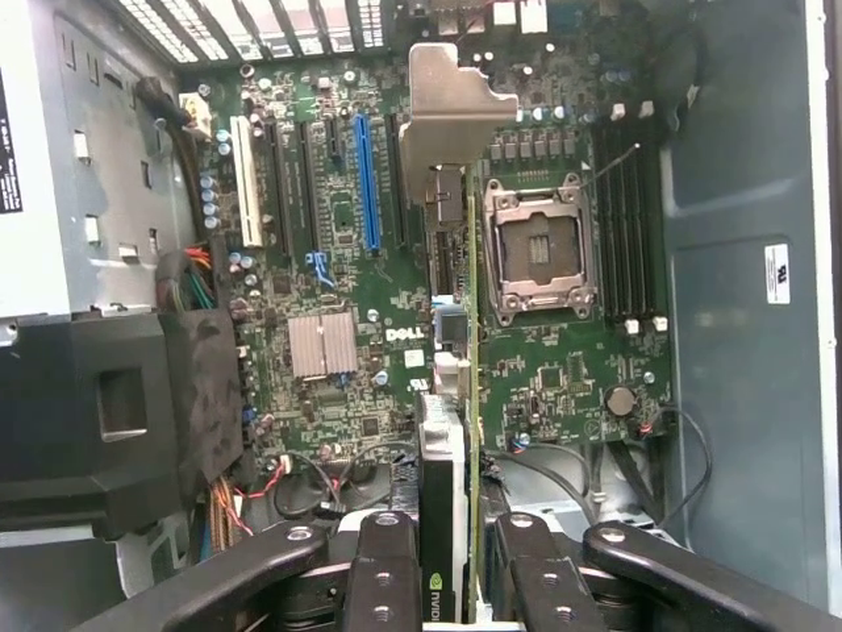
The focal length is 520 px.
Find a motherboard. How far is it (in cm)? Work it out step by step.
Pixel: (351, 310)
Endpoints: (226, 256), (657, 218)
Size in the image = √((657 − 226)² + (256 − 218)²) = 433 px
Physical size ≈ 30.3 cm
Distance from the camera = focal length × physical size / size in the image = 520 × 30.3 / 433 = 36.4 cm
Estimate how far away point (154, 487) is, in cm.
24.2
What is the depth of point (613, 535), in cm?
9.9
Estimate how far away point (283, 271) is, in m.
0.361
